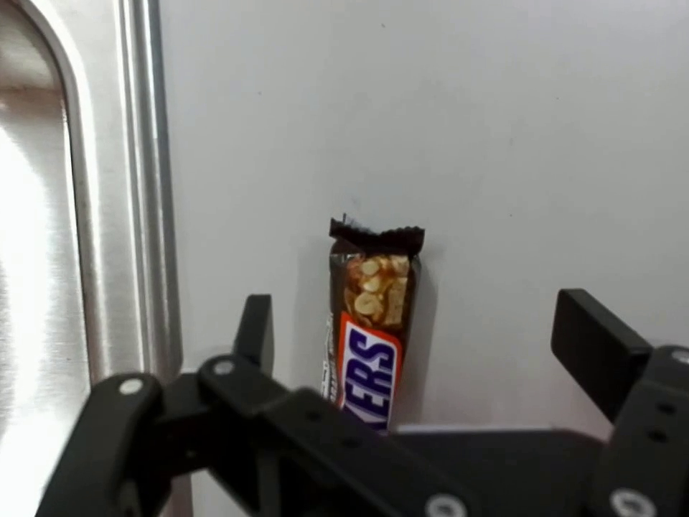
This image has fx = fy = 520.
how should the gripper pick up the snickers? gently by its sides, without squashing it
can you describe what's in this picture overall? a wrapped snickers bar lies on a plain, light grey surface, partly hidden by the black gripper in front of it. along the left side there's a shiny metal basin or tray with a raised rim.
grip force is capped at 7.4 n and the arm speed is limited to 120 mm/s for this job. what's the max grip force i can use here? 7.4 n
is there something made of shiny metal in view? yes, there's a shiny metal edge on the left side.
Is point (461, 84) set back farther from the camera than point (3, 438)? (Y/N) N
The bar located at (372, 317) is how far from the camera, in cm? Digits only. 17.9
What's the distance from my viewpoint to point (161, 164), in cm? Digits only. 18.7
